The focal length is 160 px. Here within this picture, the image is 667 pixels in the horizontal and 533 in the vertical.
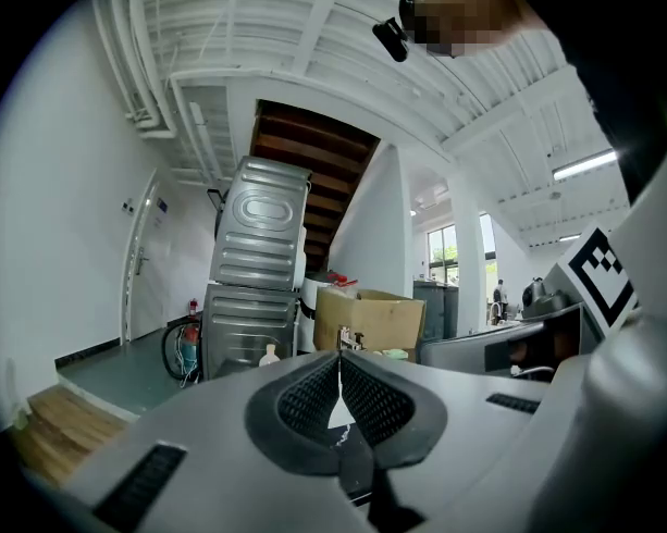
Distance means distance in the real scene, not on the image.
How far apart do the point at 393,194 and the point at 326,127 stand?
971 millimetres

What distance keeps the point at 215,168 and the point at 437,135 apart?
9.195 ft

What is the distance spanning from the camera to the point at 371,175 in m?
1.861

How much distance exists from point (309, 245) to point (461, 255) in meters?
2.086

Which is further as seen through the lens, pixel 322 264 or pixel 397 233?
pixel 322 264

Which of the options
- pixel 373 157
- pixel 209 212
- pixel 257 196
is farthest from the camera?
pixel 209 212

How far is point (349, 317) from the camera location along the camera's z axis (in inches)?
29.98

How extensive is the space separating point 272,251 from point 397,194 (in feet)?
3.900

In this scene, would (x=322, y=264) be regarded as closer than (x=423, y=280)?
No

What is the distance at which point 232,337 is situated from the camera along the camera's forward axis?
30.29 inches

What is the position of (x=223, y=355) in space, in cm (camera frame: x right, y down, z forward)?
(-60.1, 47.9, 73.6)

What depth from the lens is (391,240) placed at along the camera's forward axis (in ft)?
4.581

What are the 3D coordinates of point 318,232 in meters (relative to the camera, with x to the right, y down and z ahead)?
(-0.230, -0.517, 2.437)

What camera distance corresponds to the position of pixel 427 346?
4.76 inches

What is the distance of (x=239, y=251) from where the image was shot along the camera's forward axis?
840 mm

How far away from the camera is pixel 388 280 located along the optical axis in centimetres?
135.9

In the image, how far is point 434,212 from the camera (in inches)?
127.73

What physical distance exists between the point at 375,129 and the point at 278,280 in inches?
62.16

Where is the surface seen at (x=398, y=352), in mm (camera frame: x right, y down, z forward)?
(331, 443, 744)

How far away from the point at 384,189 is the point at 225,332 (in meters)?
1.783

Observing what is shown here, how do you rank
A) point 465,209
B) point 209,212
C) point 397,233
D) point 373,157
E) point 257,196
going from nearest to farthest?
point 257,196, point 397,233, point 465,209, point 373,157, point 209,212

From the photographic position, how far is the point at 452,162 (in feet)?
4.687

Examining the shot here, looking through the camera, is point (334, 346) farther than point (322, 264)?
No
